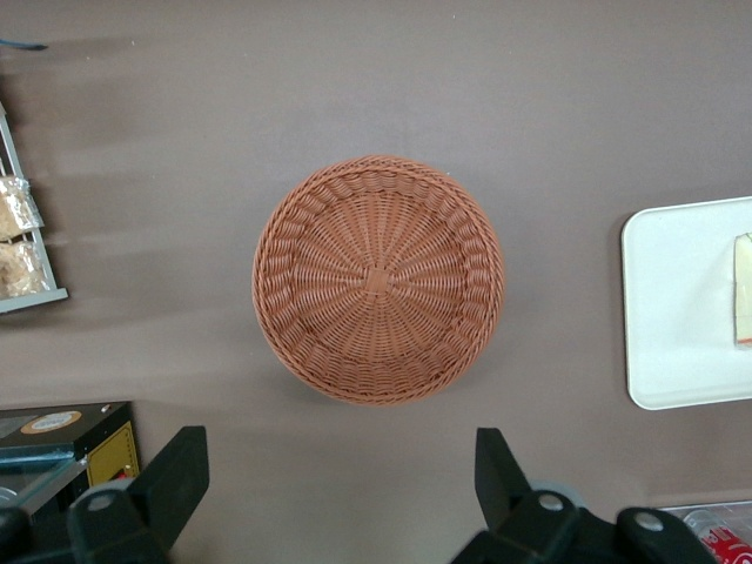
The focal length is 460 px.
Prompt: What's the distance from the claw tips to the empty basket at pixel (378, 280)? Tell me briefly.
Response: 41.5 centimeters from the fingertips.

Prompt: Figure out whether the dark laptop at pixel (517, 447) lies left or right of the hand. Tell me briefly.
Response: This photo doesn't show any dark laptop.

